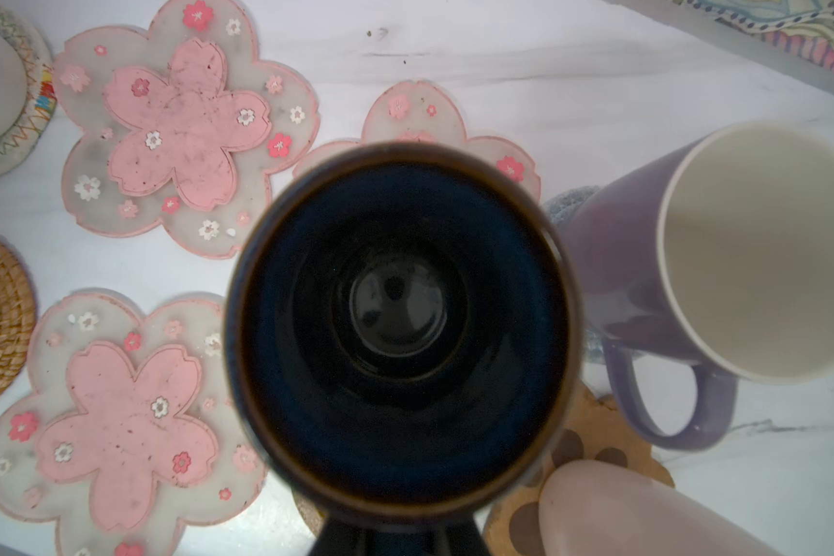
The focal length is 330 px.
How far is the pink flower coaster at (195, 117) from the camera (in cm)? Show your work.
Physical size ≈ 14.0 cm
Opposite edges: (84, 132), (319, 117)
Apparent size = sqrt((319 - 84)^2 + (132 - 117)^2) = 235 px
Depth = focal length * physical size / apparent size = 330 * 14.0 / 235 = 19.7 cm
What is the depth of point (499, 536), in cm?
18.9
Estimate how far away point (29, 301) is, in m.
0.188
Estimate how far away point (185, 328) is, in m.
0.192
